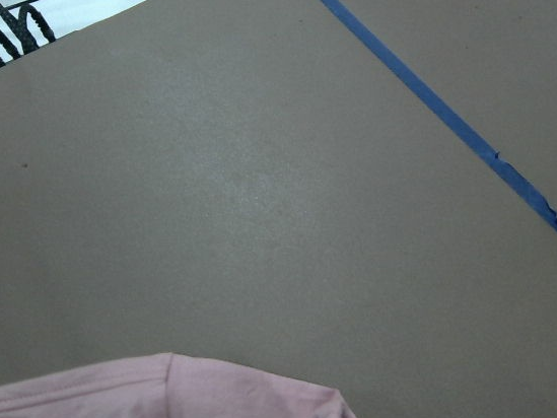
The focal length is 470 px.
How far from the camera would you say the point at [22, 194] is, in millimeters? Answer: 259 millimeters
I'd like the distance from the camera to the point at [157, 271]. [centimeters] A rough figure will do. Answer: 24 centimeters
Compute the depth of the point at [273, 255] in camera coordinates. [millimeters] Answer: 237 millimeters
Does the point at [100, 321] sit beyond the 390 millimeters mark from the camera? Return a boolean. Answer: False
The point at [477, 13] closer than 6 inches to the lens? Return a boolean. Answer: False
